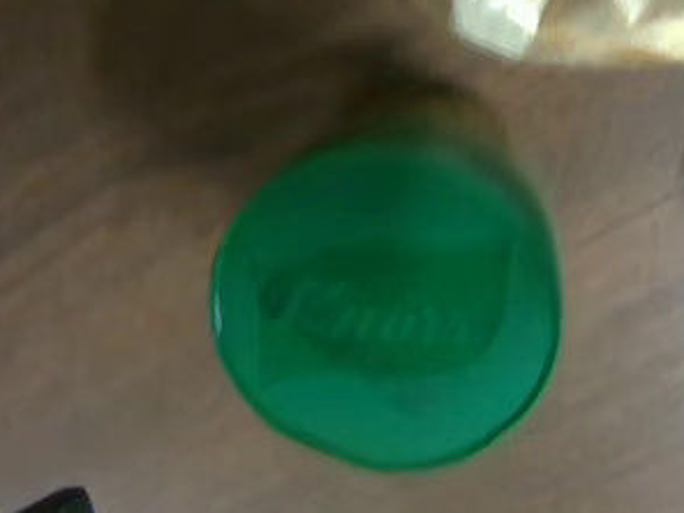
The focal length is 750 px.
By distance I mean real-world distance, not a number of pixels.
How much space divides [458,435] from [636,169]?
10.2 centimetres

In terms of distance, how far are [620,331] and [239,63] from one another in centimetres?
13.5

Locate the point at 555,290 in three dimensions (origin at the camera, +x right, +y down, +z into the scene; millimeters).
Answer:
(39, 6, 132)

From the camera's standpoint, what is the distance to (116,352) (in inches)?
10.00

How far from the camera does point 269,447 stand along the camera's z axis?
0.25 meters

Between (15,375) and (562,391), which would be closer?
(562,391)

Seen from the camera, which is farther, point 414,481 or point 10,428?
point 10,428

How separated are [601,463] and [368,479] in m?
0.08

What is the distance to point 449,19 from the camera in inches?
7.10

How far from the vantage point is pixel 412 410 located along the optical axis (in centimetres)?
14.4

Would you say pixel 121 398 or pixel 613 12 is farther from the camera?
pixel 121 398

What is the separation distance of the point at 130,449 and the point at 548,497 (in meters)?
0.14

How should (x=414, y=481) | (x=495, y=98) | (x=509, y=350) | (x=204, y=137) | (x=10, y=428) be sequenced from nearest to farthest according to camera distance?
(x=509, y=350), (x=495, y=98), (x=204, y=137), (x=414, y=481), (x=10, y=428)

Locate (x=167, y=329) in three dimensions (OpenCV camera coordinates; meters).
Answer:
(-0.052, 0.023, 0.247)

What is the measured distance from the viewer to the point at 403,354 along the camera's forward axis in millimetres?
141

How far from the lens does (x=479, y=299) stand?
13.4 cm

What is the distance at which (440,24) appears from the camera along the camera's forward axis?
0.20 meters

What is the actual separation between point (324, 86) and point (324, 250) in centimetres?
8.8

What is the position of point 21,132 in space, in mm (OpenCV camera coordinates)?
(-89, -35, 236)

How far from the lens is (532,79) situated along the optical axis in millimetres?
199

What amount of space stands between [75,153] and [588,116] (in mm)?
147

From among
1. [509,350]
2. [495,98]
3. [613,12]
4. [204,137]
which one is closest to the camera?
[509,350]

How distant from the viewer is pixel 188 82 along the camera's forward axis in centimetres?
22.1
